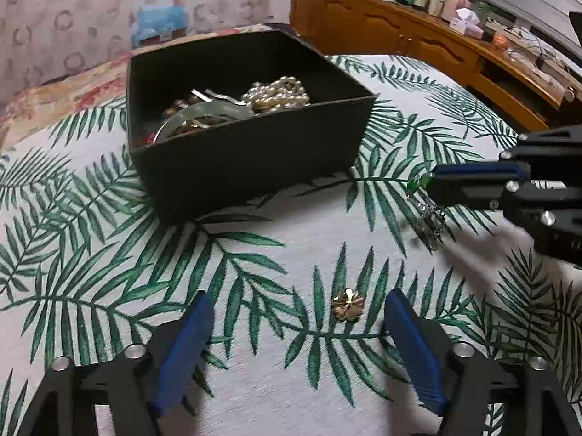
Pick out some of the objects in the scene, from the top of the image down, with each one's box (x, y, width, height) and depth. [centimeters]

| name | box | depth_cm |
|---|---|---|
| blue plastic bag | [132, 6, 56, 42] | 131.6 |
| black box | [127, 30, 249, 193] | 12.2 |
| pearl necklace | [241, 76, 69, 37] | 19.4 |
| silver bangle bracelet | [153, 101, 101, 42] | 17.0 |

